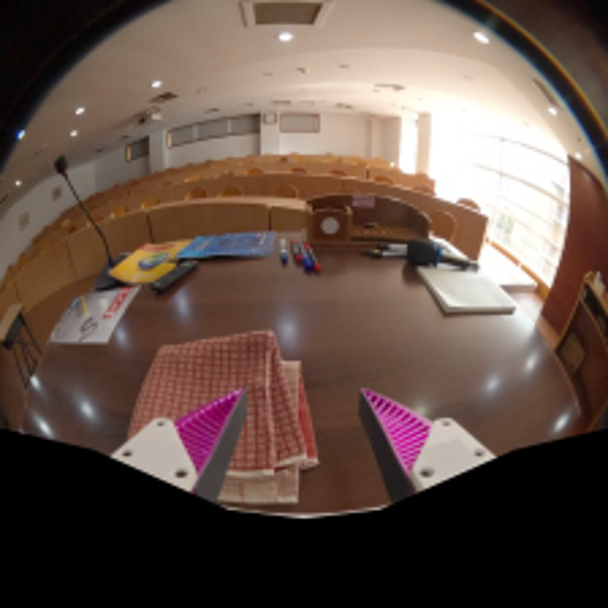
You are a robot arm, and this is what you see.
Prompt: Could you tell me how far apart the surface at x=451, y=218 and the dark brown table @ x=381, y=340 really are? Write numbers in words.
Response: One hundred ninety-seven centimetres

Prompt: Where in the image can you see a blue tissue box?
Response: Not in the image

